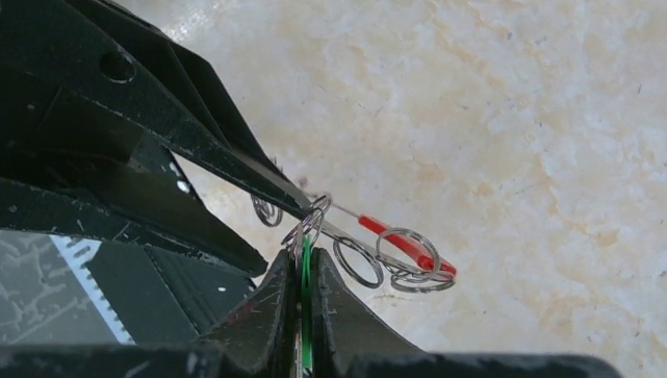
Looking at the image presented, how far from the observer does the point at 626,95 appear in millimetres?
378

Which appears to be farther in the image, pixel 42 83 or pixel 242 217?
pixel 242 217

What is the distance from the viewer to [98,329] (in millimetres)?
389

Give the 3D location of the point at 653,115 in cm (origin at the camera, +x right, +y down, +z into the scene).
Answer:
(26.6, -6.1, 37.9)

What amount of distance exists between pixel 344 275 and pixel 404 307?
0.059 meters

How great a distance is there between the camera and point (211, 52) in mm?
377

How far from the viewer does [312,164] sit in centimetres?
38.3

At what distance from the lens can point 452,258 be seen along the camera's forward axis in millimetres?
389

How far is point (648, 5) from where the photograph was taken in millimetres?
373

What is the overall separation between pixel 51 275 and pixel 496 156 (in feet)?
1.308

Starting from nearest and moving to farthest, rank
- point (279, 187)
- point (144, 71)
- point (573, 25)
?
point (144, 71) → point (279, 187) → point (573, 25)

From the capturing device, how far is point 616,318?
392mm

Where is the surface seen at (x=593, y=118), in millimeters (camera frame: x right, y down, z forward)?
(216, -59, 379)

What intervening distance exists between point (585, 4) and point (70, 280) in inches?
19.48

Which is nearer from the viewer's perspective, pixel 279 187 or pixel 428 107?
pixel 279 187

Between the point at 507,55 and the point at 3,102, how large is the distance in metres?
0.357

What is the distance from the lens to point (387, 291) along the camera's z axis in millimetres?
391

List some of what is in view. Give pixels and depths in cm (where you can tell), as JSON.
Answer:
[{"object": "keyring", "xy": [403, 243]}, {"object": "key", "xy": [305, 288], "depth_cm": 10.8}]
